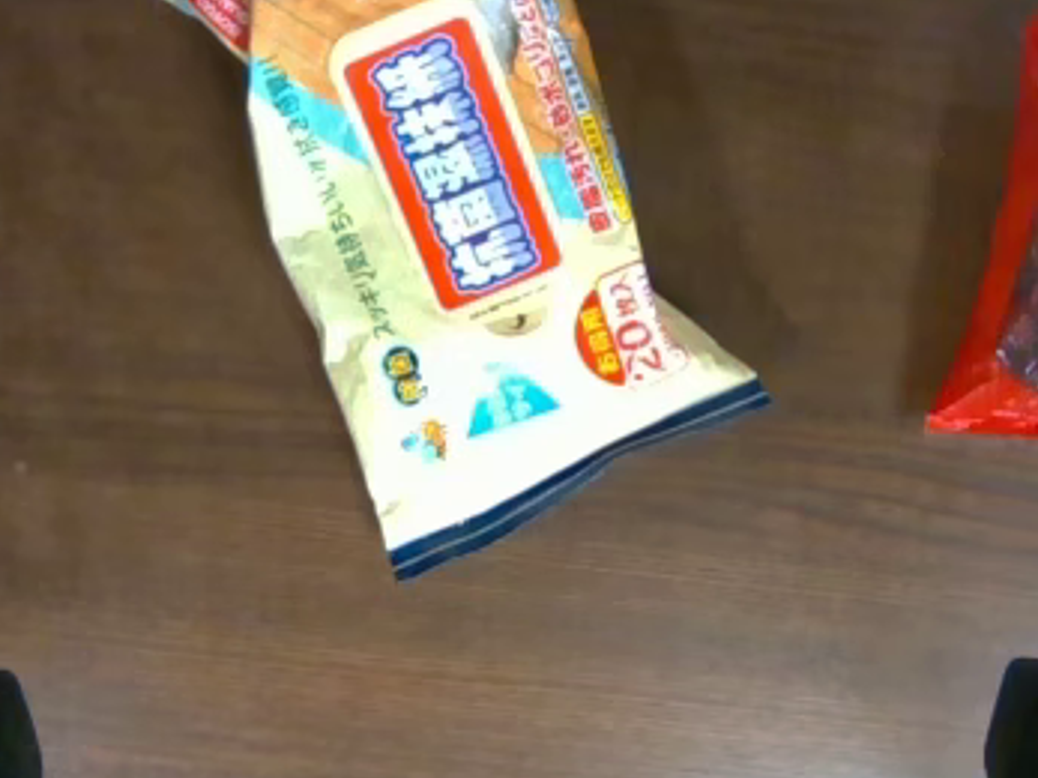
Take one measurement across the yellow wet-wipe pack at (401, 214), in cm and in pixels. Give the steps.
Real span: about 11.3 cm
Opposite edges: (285, 264), (608, 128)
Span in the image = sqrt((608 - 285)^2 + (264 - 128)^2) = 350 px
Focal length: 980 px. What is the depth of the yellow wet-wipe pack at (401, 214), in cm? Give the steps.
Depth = focal length * real span / span in the image = 980 * 11.3 / 350 = 31.6 cm
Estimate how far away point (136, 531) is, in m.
0.34
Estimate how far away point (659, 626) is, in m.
0.35
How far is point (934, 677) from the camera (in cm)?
36.0
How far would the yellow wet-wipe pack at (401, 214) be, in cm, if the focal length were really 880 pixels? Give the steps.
Depth = focal length * real span / span in the image = 880 * 11.3 / 350 = 28.4 cm
